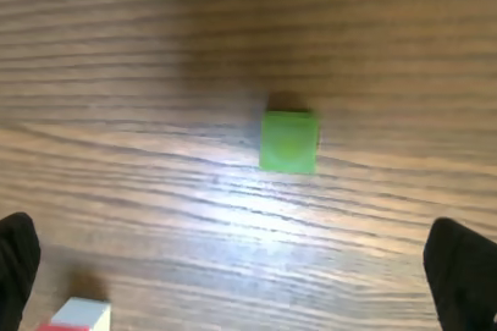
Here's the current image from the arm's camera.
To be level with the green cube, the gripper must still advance 9.6 centimeters.
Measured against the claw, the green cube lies right.
